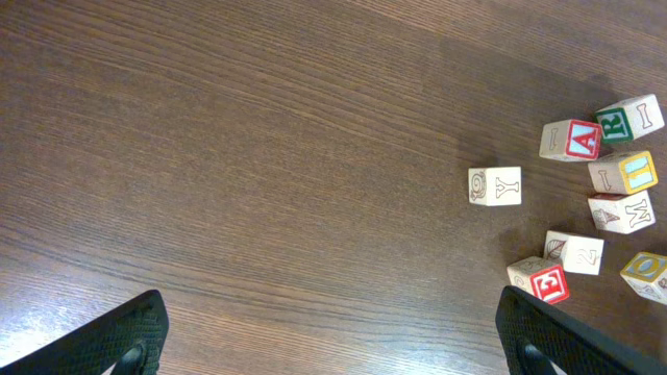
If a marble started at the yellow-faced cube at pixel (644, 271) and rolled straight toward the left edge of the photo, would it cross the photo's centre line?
yes

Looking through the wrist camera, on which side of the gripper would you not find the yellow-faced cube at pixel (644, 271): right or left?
left

